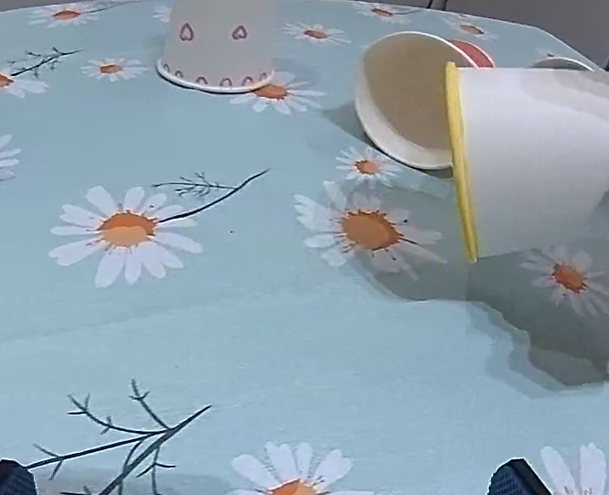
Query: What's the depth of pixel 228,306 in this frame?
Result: That's 7.8 inches.
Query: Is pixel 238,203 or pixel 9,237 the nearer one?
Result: Pixel 9,237 is nearer.
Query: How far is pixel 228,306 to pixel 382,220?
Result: approx 3.6 inches
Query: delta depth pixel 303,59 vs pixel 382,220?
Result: 5.2 inches farther.
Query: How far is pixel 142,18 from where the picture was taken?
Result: 16.2 inches, roughly.
